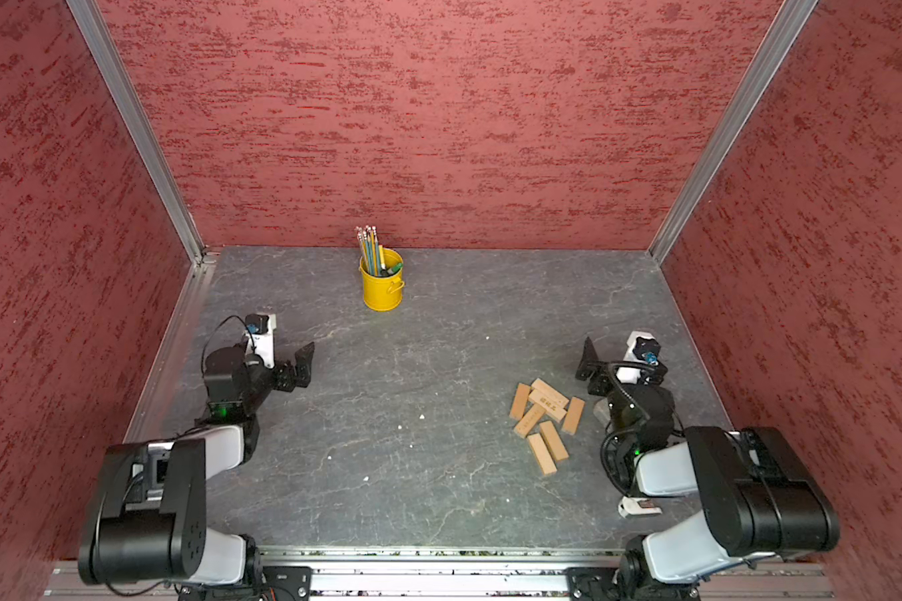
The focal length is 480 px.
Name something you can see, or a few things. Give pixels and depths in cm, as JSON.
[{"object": "bundle of coloured pencils", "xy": [375, 258], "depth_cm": 105.3}, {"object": "yellow metal bucket", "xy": [382, 292], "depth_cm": 106.0}, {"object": "small white adapter box", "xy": [628, 506], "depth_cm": 82.3}]
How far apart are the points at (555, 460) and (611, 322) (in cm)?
37.9
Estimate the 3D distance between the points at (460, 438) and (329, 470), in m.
0.253
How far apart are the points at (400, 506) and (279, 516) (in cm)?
20.9
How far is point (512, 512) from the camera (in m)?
0.841
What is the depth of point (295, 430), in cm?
93.1
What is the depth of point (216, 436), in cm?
60.9
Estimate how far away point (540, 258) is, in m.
1.233
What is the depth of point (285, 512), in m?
0.838
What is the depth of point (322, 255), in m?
1.237
